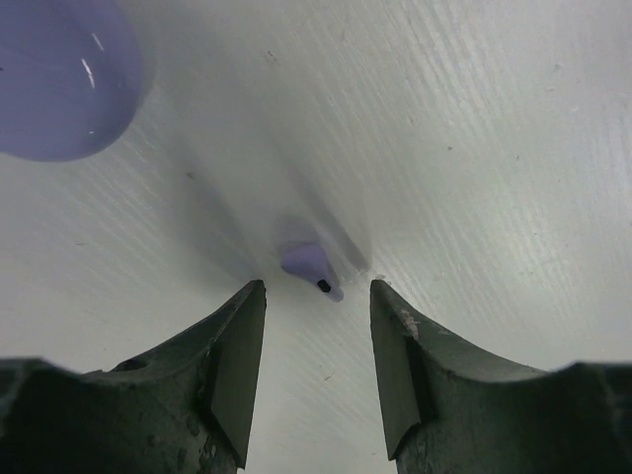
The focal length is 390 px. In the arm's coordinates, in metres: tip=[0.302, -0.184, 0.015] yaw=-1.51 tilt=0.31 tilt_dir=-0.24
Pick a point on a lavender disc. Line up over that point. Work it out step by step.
Lavender disc: pixel (59, 78)
Where the gripper would land: (315, 281)
Gap right in the picture: about -0.057 m
Gap up in the picture: about 0.081 m
Picture right, in the arm's axes = (cos(yaw), sin(yaw)) = (cos(-1.51), sin(-1.51)) = (0.061, -0.998)
Picture up, in the arm's axes = (-sin(yaw), cos(yaw)) = (0.998, 0.061)
Move = gap right * picture right + gap up * picture up = -0.057 * (0.061, -0.998) + 0.081 * (0.998, 0.061) = (0.077, 0.062) m
Goal = tip + move = (0.302, -0.184) + (0.077, 0.062) = (0.379, -0.122) m
Distance to move = sqrt(0.077^2 + 0.062^2) = 0.099 m
Already lined up (within 0.02 m)? 0.099 >= 0.02, so no
